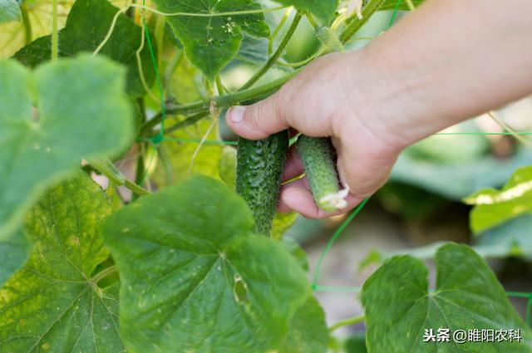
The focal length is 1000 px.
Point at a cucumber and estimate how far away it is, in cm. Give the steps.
Pixel: (262, 177)
Edge pixels: (258, 233), (264, 139)
Apparent size = sqrt((264 - 258)^2 + (233 - 139)^2) = 94 px
Real size: about 8.0 cm
Distance = focal length * real size / apparent size = 1000 * 8.0 / 94 = 85.1 cm
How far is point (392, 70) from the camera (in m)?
0.709
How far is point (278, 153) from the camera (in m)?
0.847
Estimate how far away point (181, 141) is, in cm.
107.9
